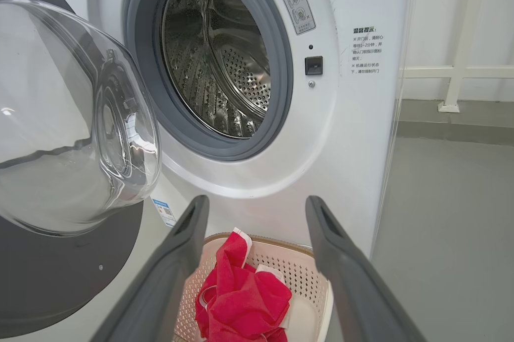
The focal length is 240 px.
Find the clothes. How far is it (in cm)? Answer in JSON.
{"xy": [240, 297], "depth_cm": 43.0}
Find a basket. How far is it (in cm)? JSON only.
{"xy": [299, 267], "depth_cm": 52.1}
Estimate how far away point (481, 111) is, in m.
1.01
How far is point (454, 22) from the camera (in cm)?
94.0
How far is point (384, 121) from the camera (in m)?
0.30
